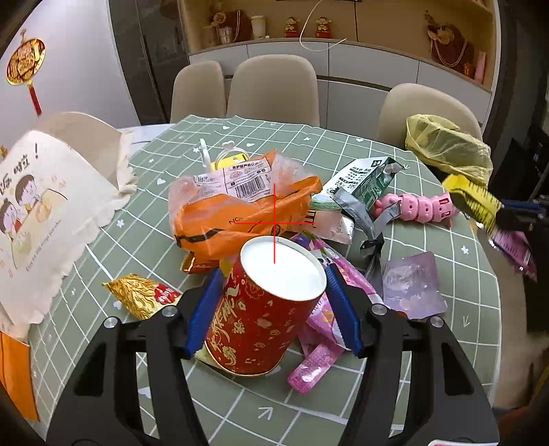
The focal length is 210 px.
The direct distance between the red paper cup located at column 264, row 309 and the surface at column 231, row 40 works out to 144.8 cm.
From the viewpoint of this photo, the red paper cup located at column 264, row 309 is 9.2 cm away.
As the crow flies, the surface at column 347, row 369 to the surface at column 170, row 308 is 15.3 cm.
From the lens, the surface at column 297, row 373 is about 12.1 cm away.
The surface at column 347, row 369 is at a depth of 13.6 cm.
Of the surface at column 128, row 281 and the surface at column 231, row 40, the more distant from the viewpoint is the surface at column 231, row 40.
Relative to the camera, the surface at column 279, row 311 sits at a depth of 9.2 cm.
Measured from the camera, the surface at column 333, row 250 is 18.4 cm away.
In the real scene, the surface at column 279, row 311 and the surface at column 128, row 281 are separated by 15.3 cm, point to point.
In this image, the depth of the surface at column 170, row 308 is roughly 7.3 cm.
